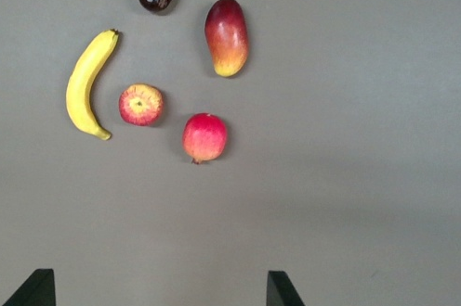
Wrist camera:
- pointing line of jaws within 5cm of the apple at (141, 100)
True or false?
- False.
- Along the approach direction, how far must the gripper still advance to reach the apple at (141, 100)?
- 0.432m.
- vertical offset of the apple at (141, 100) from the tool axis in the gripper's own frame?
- Up by 0.110m.
